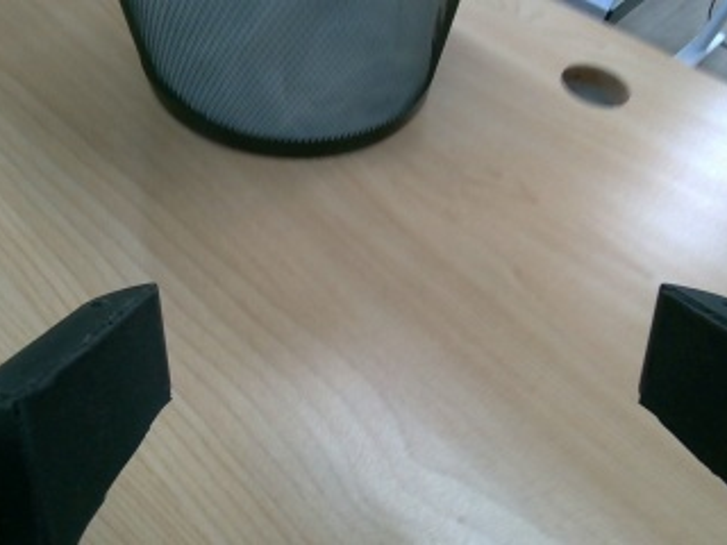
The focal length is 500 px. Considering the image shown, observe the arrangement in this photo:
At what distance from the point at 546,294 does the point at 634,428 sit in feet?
0.233

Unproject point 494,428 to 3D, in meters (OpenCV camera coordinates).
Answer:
(0.055, 0.066, 0.209)

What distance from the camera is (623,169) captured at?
0.305 m

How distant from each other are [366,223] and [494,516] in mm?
147

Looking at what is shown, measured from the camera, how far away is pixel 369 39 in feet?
0.805

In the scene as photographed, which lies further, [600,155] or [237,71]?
[600,155]

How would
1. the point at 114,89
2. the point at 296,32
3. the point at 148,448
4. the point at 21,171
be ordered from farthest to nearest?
1. the point at 114,89
2. the point at 21,171
3. the point at 296,32
4. the point at 148,448

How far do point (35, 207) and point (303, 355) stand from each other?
0.158m

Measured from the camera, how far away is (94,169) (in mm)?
263

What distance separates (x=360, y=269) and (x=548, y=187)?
12.9 cm

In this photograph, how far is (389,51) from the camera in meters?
0.256

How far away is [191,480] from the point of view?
0.610 feet

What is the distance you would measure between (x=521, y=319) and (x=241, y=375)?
13.2 centimetres

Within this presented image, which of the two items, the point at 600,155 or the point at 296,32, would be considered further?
the point at 600,155

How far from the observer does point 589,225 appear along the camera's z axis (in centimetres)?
27.6

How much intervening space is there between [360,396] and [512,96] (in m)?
0.236

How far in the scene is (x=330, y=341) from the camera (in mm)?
222

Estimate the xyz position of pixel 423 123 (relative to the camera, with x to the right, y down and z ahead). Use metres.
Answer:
(0.038, -0.093, 0.310)

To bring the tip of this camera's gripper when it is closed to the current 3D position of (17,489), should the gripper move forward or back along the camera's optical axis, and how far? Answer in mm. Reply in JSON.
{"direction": "back", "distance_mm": 58}

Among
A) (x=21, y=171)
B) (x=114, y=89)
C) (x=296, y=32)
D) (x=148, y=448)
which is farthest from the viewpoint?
(x=114, y=89)

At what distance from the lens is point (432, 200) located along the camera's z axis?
0.899ft

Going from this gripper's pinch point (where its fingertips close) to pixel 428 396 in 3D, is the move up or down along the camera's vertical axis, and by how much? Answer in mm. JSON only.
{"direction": "down", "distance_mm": 47}

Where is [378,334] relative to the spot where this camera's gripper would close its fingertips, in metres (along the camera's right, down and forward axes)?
(-0.001, 0.022, 0.114)

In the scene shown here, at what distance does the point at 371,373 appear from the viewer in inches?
8.52

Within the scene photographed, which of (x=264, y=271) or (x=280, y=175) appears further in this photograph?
(x=280, y=175)

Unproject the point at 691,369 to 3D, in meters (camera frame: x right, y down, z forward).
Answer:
(0.050, 0.015, 0.076)

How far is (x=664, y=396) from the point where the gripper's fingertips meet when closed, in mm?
54
